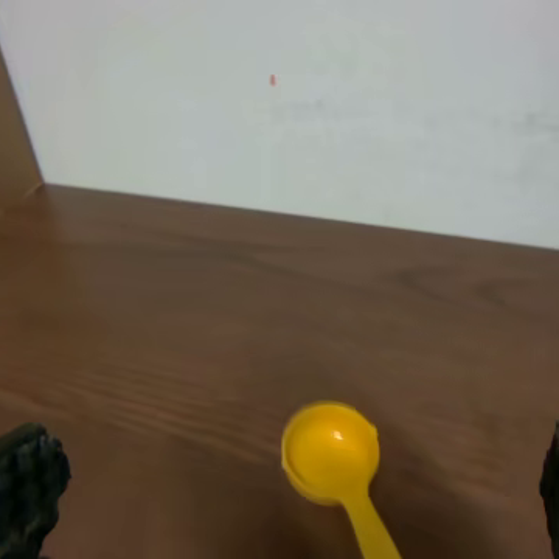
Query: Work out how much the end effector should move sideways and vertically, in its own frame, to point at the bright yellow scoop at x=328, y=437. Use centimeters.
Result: Right 1.4 centimeters; down 18.4 centimeters
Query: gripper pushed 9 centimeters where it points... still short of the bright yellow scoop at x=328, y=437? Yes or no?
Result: Yes
